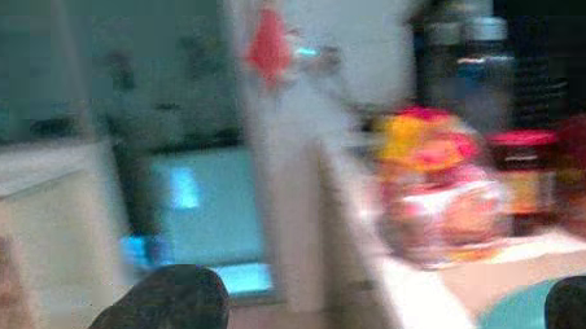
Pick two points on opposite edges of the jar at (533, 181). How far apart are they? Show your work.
Physical size ≈ 9.9 cm
Edges: (520, 129), (544, 224)
Apparent size = sqrt((544 - 520)^2 + (224 - 129)^2) = 98 px
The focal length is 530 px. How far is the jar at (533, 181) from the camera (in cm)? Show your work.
Distance from the camera = focal length * physical size / apparent size = 530 * 9.9 / 98 = 53.5 cm
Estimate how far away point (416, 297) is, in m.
0.43
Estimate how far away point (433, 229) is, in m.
0.46
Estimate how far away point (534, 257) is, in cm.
47.9
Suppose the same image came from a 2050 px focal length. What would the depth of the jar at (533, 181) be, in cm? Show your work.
Distance from the camera = focal length * physical size / apparent size = 2050 * 9.9 / 98 = 207.1 cm
